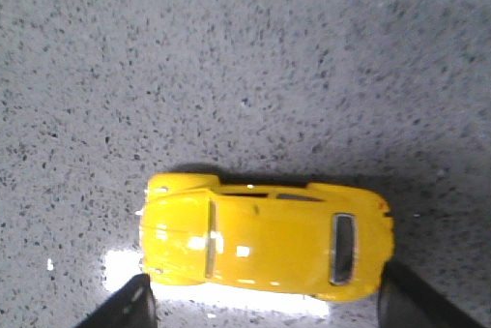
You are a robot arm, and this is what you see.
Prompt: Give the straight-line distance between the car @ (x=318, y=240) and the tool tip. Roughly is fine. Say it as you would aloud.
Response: Six centimetres

